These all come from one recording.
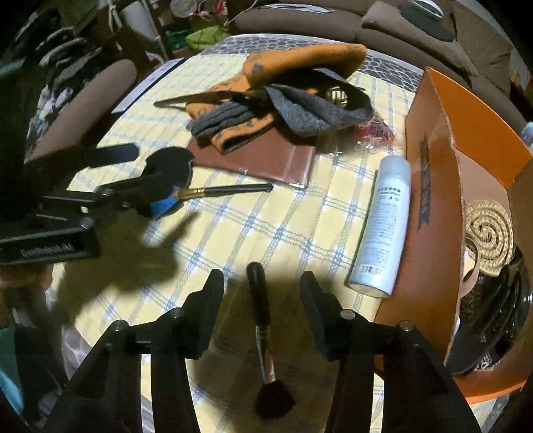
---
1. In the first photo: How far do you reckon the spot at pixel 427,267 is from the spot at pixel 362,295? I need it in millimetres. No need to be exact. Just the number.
63
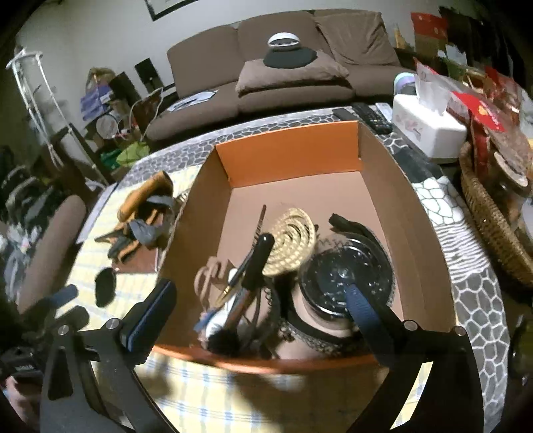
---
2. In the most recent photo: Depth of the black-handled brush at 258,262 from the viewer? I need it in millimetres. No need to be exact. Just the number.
146
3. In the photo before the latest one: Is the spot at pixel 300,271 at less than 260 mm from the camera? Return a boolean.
True
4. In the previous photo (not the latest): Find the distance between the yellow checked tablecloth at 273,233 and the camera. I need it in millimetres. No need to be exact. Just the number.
160
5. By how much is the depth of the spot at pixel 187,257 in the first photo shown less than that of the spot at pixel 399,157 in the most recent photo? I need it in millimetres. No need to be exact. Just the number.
159
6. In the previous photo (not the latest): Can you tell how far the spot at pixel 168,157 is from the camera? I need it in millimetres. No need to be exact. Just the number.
197
